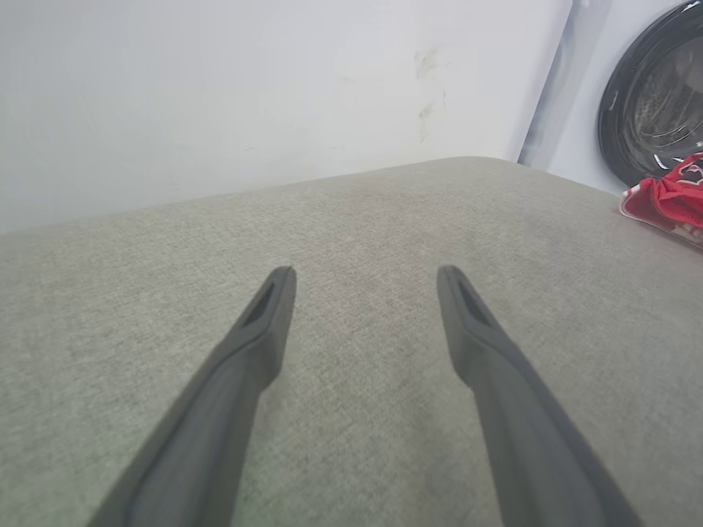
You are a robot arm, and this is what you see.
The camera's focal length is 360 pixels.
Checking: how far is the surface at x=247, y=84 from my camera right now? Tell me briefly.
Seen from the camera, the surface at x=247, y=84 lies at a depth of 0.453 m.
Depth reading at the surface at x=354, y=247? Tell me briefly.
The z-distance from the camera to the surface at x=354, y=247 is 0.227 m.
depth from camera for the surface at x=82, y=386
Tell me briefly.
Relative to the camera, the surface at x=82, y=386 sits at a depth of 0.127 m.
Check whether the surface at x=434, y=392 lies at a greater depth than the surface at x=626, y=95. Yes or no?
No.
